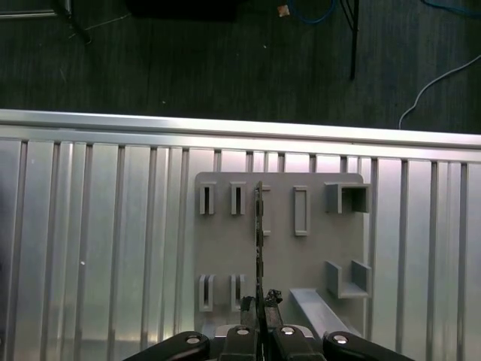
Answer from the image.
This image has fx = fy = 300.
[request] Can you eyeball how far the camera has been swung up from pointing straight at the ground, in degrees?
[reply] about 3°
